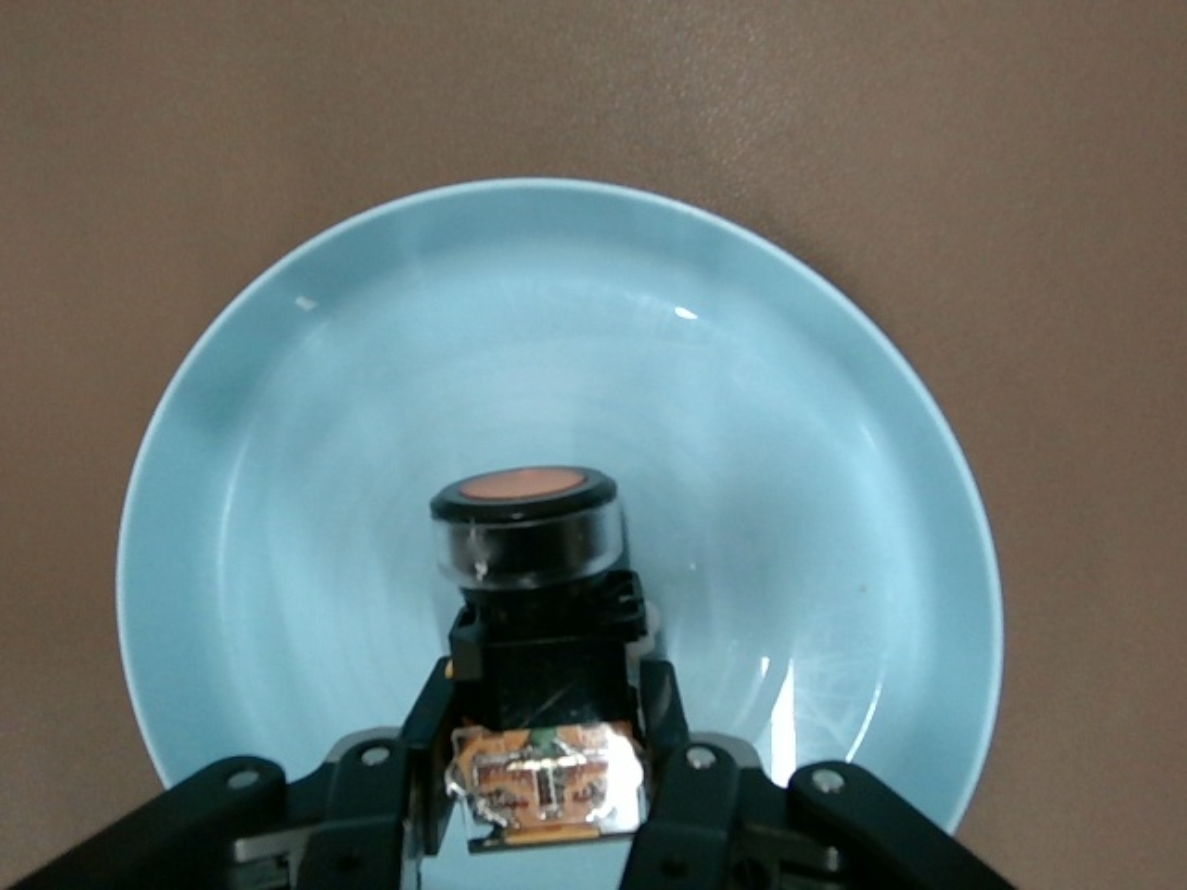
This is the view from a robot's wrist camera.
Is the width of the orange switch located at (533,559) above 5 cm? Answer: No
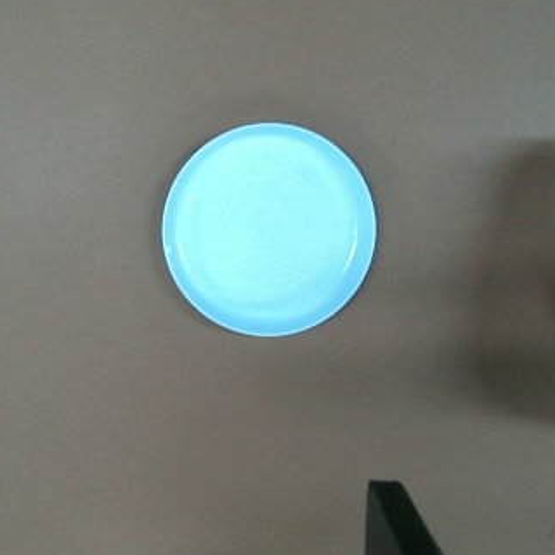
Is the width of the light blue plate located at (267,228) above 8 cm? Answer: Yes
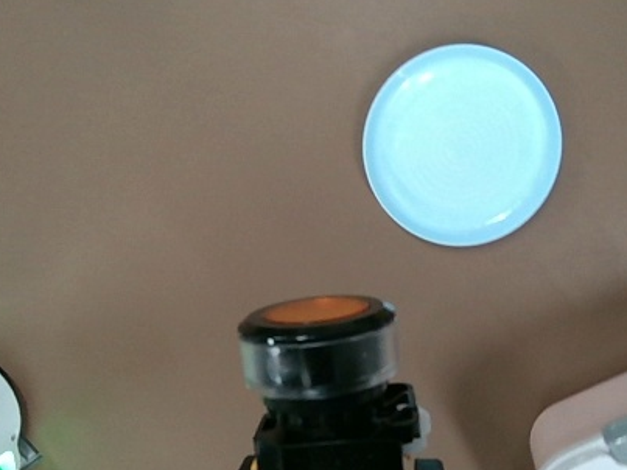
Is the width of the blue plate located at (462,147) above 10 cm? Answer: Yes
